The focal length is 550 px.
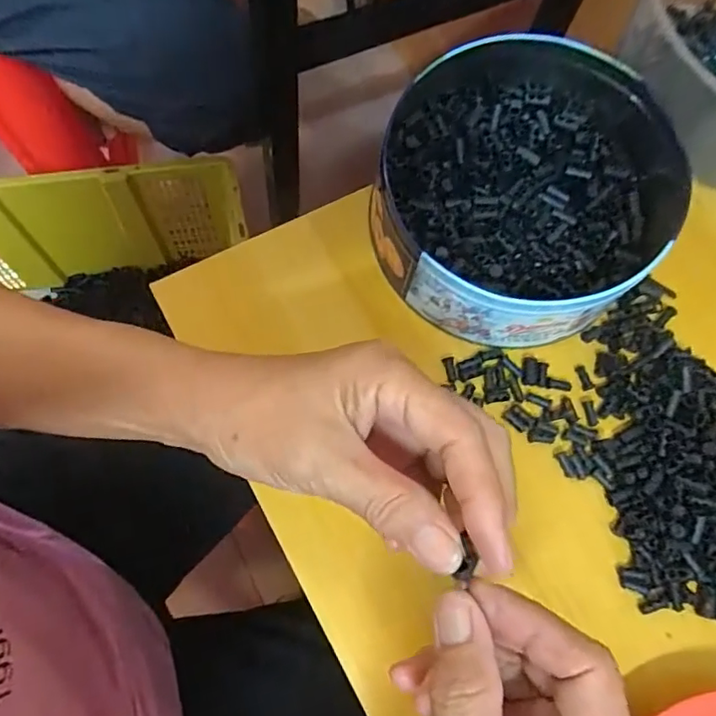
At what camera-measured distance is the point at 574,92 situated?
0.39 m

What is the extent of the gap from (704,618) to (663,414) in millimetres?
124

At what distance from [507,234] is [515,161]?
0.06 meters

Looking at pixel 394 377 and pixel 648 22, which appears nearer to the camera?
pixel 394 377

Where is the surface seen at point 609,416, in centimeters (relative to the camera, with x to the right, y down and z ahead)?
(16.5, 3.8, 36.1)

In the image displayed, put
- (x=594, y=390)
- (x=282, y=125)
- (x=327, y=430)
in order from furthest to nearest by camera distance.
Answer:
(x=282, y=125) > (x=594, y=390) > (x=327, y=430)

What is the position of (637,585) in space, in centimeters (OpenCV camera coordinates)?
(16.7, 13.6, 33.0)

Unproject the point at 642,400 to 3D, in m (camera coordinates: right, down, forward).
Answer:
(0.186, 0.028, 0.362)

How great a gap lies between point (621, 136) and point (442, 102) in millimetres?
129

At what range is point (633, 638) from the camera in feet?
1.07

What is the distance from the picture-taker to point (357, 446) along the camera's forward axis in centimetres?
19.9

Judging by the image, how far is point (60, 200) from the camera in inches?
28.25

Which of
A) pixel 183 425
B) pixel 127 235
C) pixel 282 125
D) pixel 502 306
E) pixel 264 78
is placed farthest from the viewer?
pixel 127 235

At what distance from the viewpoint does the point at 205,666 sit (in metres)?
0.46

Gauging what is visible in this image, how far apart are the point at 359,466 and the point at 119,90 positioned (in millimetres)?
521

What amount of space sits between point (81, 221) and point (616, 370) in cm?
69.0

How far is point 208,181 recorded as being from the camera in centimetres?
73.3

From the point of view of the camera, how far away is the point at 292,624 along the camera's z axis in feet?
1.53

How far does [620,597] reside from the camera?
334 mm

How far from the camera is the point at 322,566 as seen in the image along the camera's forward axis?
33.5 centimetres

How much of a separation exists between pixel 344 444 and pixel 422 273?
154 millimetres

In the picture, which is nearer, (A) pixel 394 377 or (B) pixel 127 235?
(A) pixel 394 377

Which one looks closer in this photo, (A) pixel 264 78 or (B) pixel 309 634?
(B) pixel 309 634
